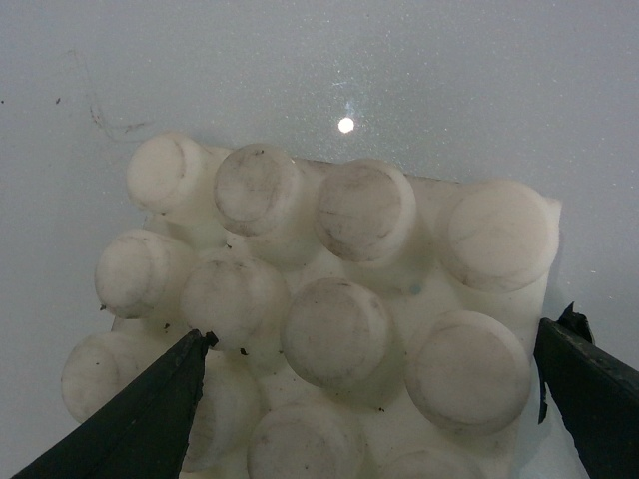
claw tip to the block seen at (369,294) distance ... 1.3 centimeters
